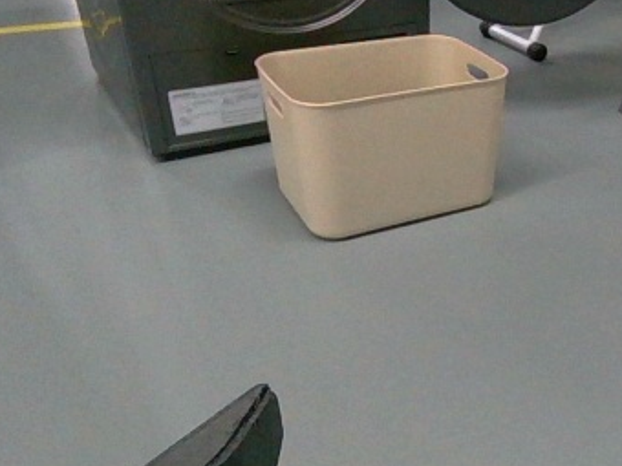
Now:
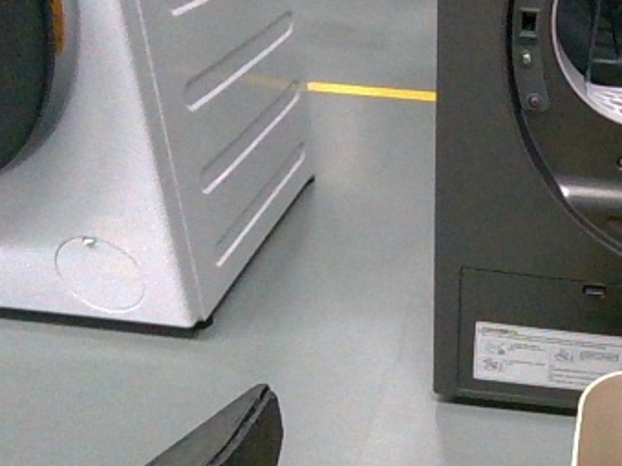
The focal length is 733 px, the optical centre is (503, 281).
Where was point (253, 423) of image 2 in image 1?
on the gripper
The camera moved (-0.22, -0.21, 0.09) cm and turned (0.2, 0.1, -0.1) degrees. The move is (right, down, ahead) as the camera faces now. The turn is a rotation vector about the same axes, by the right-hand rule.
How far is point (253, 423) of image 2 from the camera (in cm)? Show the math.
Same point in image 1: it moves with the camera, so can't triangulate
Estimated depth ≈ 9.1 cm
